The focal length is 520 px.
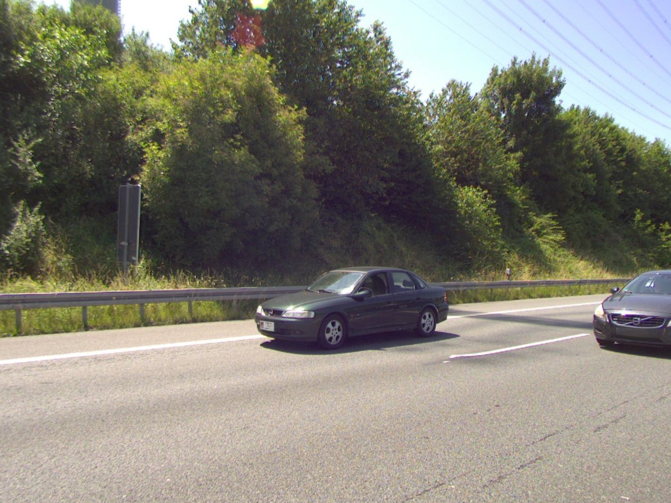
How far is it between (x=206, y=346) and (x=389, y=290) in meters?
3.72

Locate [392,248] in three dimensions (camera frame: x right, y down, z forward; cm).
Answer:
(280, -12, 2613)

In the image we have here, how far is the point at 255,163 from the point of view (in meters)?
16.9

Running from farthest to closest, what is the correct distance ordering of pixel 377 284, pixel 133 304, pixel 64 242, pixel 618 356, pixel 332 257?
pixel 332 257 → pixel 64 242 → pixel 133 304 → pixel 377 284 → pixel 618 356

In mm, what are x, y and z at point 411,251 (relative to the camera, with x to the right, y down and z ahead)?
(3839, -14, 26880)

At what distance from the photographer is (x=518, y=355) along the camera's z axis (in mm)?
8631

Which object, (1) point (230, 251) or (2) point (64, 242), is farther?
(1) point (230, 251)

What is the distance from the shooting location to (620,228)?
5121cm

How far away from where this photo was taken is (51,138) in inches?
671

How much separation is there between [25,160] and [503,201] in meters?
29.7

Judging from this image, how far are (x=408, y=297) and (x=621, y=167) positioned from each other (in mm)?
54820

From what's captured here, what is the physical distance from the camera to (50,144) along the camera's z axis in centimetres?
1721

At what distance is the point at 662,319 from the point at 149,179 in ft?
46.9

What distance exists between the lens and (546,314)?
1591 centimetres

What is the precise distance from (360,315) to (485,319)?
5.87 metres

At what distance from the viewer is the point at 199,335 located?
10.4 m

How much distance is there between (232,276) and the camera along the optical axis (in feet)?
58.9

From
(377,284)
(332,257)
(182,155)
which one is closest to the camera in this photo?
(377,284)

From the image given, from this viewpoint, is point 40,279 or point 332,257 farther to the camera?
point 332,257

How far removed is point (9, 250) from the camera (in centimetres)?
1305

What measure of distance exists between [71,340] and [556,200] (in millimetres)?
42926

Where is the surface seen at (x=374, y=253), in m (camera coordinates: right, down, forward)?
(1.78, 0.08, 24.29)

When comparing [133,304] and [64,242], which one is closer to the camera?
[133,304]
